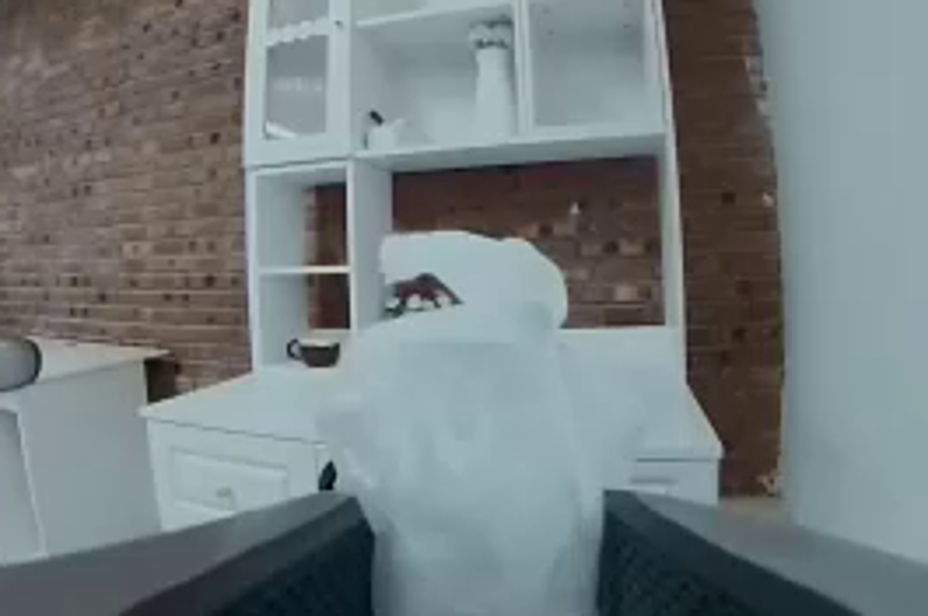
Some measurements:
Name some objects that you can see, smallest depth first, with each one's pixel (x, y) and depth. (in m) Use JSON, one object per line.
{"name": "white desk", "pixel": [250, 442], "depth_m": 0.808}
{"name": "white bottle", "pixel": [495, 85], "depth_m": 1.179}

